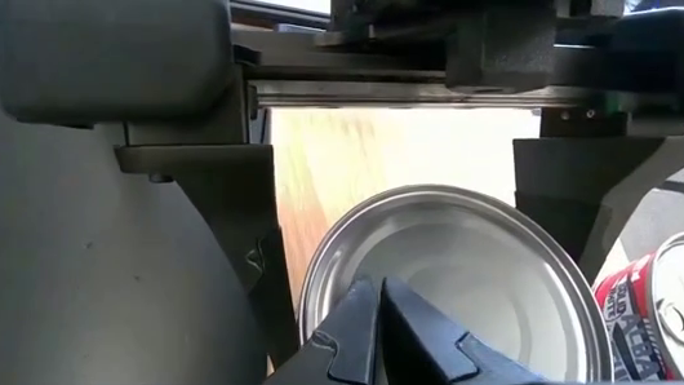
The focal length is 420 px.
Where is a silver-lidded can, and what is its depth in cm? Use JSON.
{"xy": [438, 237], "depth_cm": 11.9}
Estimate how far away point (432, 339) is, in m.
0.072
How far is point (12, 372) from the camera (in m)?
0.240
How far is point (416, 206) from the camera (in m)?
0.119
